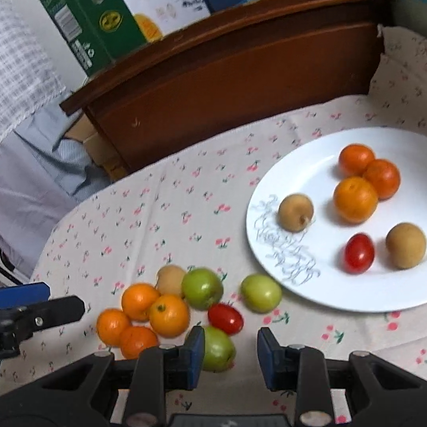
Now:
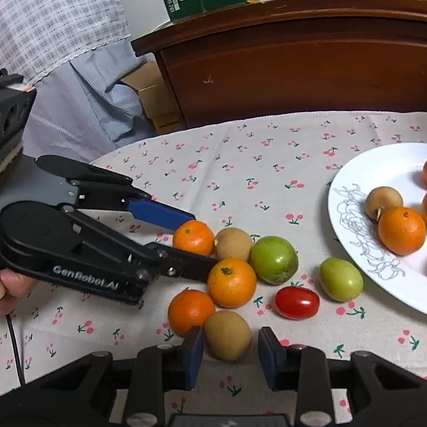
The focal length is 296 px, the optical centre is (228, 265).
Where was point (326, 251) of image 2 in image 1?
[251, 268]
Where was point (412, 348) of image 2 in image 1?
[337, 341]
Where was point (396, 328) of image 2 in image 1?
[319, 326]
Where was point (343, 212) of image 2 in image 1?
[260, 228]
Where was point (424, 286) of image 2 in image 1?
[340, 280]
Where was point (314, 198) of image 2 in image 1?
[239, 218]
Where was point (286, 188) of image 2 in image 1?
[215, 214]
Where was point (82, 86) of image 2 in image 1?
[31, 150]
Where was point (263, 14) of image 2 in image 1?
[166, 50]
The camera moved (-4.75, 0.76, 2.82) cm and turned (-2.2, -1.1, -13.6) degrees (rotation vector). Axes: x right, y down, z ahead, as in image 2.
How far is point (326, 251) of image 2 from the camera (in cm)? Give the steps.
In image 1: (251, 268)
Lens distortion: too large to triangulate
Depth by eye ≈ 20.3 cm
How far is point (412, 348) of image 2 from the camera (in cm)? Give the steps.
In image 1: (337, 341)
Lens distortion: too large to triangulate
Depth by eye ≈ 13.9 cm
